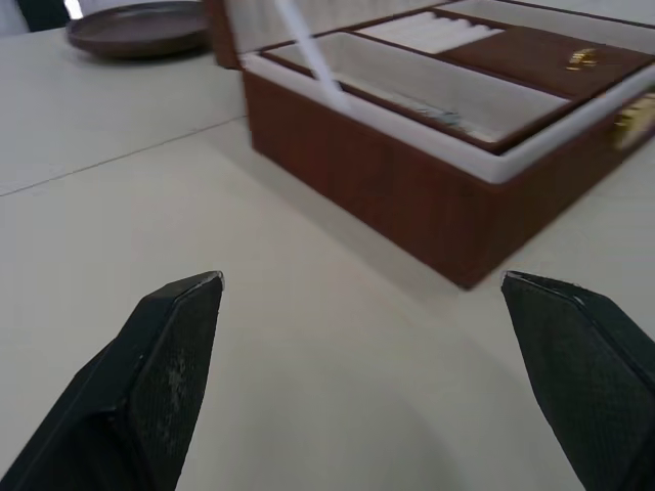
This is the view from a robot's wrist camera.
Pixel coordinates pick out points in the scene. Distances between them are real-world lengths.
Give an estimate of the distance between the point at (436, 276) and the point at (105, 161). Answer: roughly 0.219 m
Camera-to-point at (409, 297) range? Answer: roughly 0.168 m
Can you tell me whether the point at (105, 161) or the point at (344, 356) is closer to the camera? Answer: the point at (344, 356)
Which lies at the greater depth: the point at (436, 276) or the point at (463, 163)? Answer: the point at (436, 276)
Is the point at (344, 306) in front of the point at (609, 63), as seen from the camera? Write 1 for yes and 0 for no. Answer: 1
I'd like to know the distance between the point at (344, 306) and the point at (609, 63). Answer: roughly 0.179 m
Distance from the point at (463, 163) to the point at (409, 297)? Answer: roughly 0.058 m
